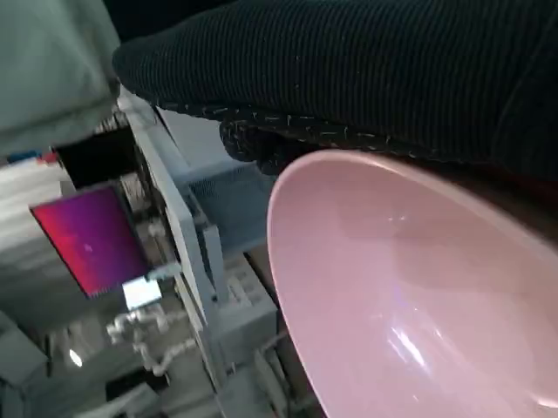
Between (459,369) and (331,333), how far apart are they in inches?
1.94

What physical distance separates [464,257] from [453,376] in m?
0.050

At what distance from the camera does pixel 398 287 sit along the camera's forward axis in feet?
0.458

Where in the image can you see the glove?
[367, 77]

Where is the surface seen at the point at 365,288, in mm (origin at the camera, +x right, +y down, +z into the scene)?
(36, 33, 144)

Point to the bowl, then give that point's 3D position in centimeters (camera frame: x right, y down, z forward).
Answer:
(409,295), at (5.2, 3.5, 13.8)

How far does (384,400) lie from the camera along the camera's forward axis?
141 millimetres

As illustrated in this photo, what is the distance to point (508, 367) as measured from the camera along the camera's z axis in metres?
0.112

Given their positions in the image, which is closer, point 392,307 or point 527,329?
point 527,329

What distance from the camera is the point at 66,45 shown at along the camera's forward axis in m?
0.558

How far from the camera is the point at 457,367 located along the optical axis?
0.129 meters

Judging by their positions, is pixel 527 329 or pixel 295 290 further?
pixel 295 290

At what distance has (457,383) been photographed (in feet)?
0.421

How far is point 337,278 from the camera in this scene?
5.60 inches

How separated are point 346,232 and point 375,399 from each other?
0.072 meters

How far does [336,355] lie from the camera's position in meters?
0.150

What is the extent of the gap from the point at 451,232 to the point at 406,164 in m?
0.063

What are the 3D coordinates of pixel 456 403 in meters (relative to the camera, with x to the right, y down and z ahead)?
(0.065, 0.071, 0.127)
